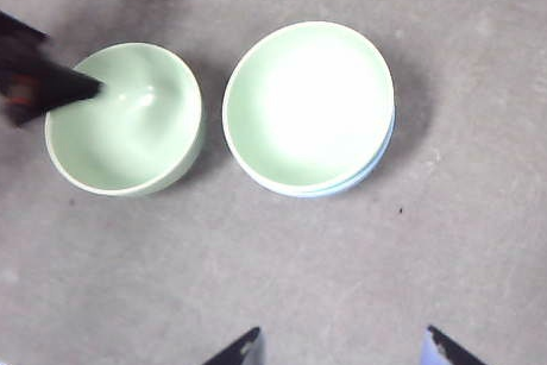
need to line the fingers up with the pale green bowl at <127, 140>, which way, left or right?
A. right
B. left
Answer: B
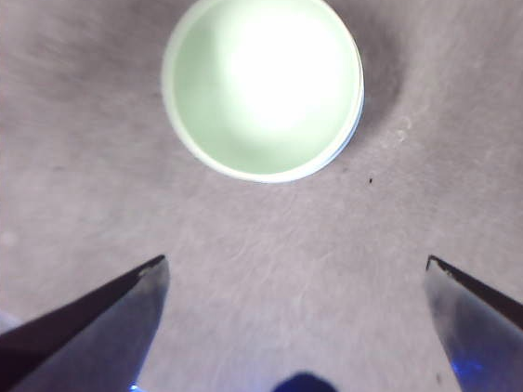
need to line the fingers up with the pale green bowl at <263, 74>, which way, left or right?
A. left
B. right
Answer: A
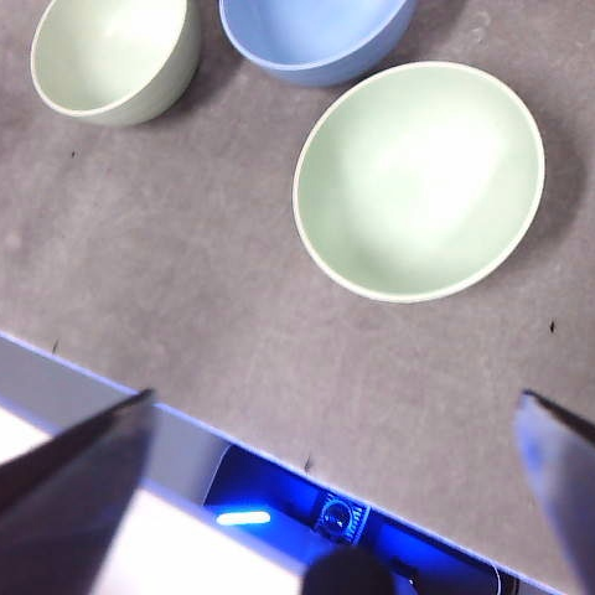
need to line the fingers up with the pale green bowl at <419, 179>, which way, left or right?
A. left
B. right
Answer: B
